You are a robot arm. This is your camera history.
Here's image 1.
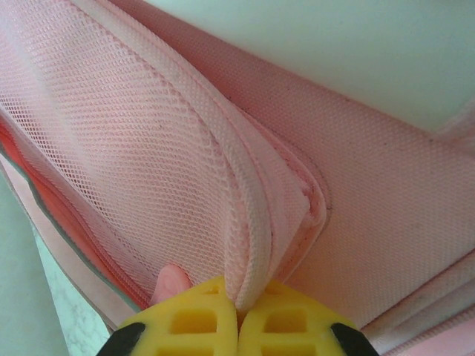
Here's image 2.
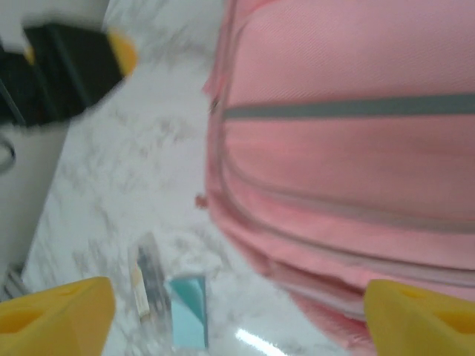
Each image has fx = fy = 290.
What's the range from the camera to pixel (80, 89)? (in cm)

19.4

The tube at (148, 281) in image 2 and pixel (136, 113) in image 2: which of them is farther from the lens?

pixel (136, 113) in image 2

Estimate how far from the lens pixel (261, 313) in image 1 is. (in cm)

6.9

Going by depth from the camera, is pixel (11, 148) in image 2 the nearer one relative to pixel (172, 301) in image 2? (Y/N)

N

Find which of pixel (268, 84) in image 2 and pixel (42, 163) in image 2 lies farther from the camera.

pixel (42, 163) in image 2

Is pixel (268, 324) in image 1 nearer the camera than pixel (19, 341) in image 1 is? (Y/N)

Y

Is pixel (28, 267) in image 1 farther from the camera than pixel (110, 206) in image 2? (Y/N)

Y

